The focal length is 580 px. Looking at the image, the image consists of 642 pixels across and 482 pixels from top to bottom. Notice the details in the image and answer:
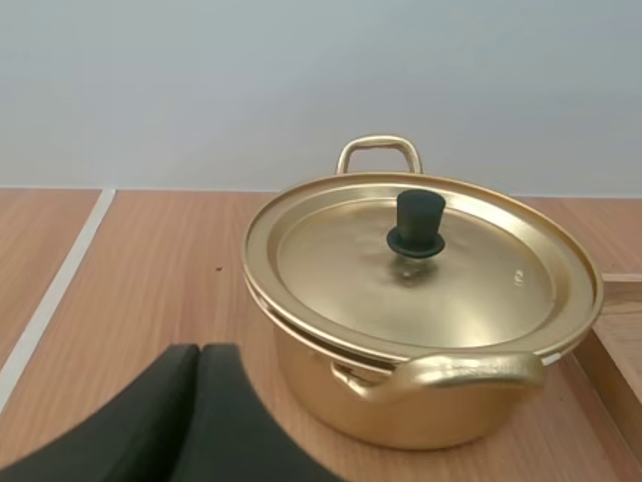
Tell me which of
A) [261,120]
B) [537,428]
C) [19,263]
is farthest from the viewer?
[261,120]

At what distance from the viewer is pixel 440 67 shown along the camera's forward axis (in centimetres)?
44.4

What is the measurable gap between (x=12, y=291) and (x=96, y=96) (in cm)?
17.0

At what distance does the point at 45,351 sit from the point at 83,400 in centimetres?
5.0

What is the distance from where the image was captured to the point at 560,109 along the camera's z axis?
18.38 inches

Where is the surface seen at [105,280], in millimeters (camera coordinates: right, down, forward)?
(-148, 27, 382)

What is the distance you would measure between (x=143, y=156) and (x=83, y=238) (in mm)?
90

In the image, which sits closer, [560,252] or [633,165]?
[560,252]

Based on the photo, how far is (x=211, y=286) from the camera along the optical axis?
0.38 m

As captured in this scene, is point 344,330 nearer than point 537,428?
Yes

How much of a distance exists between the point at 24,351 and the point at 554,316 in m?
0.28

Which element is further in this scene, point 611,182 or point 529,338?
point 611,182

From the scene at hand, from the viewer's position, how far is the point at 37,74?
1.414ft

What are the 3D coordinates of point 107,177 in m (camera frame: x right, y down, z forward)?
(-0.186, -0.055, 0.486)

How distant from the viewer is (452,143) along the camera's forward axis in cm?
47.8

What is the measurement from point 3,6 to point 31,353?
0.858 feet

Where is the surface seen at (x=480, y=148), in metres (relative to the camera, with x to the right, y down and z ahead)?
(0.129, -0.076, 0.482)

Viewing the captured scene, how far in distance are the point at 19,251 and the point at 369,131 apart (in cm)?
28.5

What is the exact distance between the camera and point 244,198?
0.49 metres

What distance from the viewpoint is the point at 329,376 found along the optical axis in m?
0.25

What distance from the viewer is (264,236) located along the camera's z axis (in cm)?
29.2

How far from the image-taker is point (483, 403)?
0.24m

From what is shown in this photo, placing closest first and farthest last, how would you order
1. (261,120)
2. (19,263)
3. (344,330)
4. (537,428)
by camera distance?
1. (344,330)
2. (537,428)
3. (19,263)
4. (261,120)
